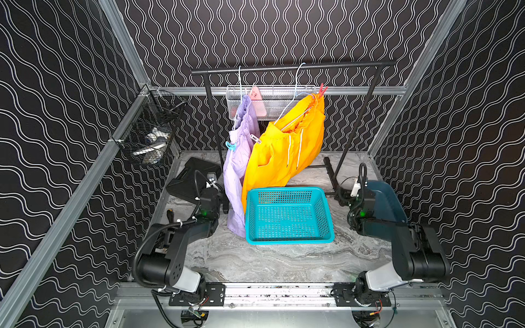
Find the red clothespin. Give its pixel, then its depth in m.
(322, 91), 0.791 m
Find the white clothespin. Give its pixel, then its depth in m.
(251, 136), 0.629 m
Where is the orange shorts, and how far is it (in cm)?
(287, 148), 80.1 cm
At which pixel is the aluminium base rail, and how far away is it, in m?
(248, 305), 0.750 m
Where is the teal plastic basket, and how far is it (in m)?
(275, 215), 0.972 m
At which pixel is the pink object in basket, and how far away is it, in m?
(258, 104), 0.879 m
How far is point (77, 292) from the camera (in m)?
0.60
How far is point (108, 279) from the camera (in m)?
0.72
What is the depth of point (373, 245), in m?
0.88
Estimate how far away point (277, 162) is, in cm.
82.4
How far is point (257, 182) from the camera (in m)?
0.78
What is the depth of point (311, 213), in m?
0.97
